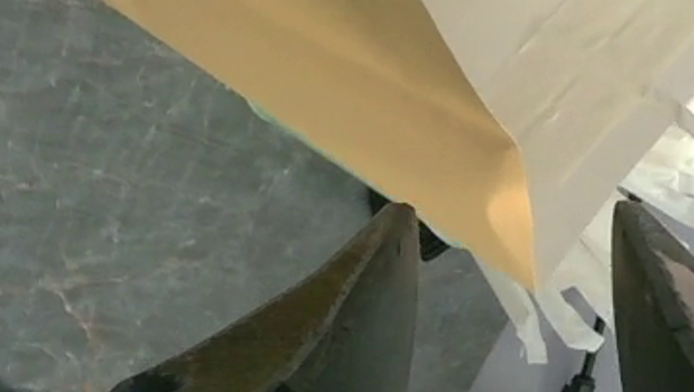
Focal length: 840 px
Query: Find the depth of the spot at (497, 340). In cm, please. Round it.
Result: about 85 centimetres
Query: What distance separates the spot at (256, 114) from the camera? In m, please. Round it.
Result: about 0.49 metres
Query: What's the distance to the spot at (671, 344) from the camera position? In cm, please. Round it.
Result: about 8 centimetres
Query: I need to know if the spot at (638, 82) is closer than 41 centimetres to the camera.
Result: yep
